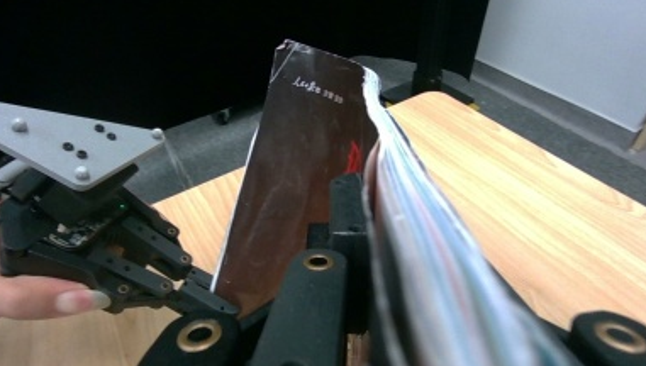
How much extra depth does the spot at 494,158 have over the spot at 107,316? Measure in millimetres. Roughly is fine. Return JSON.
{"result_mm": 108}

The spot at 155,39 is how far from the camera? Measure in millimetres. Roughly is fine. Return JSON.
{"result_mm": 1167}

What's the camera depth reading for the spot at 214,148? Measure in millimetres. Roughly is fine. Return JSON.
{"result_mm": 1461}

